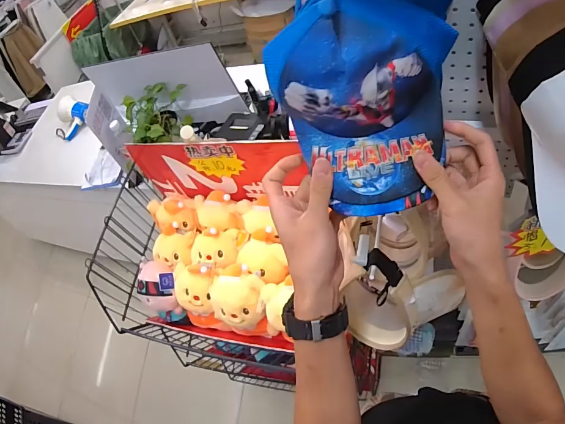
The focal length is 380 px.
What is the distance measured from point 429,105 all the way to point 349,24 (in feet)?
0.42

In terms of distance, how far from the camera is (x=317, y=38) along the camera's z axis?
0.26 m

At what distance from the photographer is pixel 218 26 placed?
2683 mm

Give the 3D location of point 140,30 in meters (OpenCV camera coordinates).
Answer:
(-1.324, -1.516, 2.852)

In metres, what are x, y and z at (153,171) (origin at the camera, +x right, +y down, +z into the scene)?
(-0.357, -0.102, 0.985)

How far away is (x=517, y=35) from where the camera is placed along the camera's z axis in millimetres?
288

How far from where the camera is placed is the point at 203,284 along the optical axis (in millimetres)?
885

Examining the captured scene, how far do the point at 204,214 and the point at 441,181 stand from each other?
2.413 ft

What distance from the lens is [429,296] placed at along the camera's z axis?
0.53 meters

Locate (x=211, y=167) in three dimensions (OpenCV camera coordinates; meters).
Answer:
(-0.171, -0.102, 0.881)

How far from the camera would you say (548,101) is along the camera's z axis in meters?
0.24

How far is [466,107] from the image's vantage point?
558 millimetres

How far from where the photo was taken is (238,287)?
0.81 m

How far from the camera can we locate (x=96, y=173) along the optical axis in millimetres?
1265
